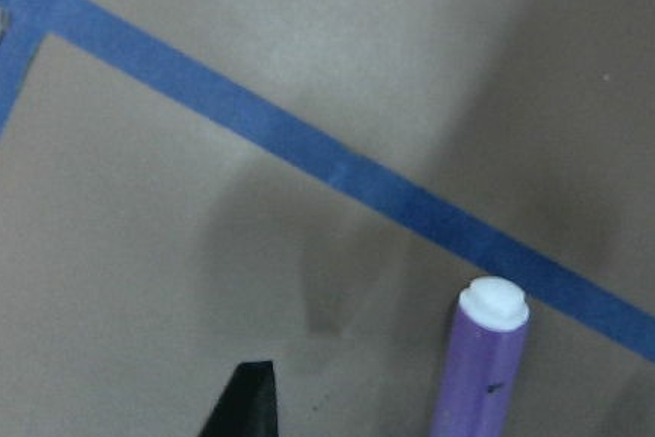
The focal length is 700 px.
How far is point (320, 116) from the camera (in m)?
0.149
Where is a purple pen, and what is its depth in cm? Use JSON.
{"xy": [476, 399], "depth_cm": 15.2}
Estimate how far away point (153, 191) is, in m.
0.154
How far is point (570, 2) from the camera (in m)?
0.143
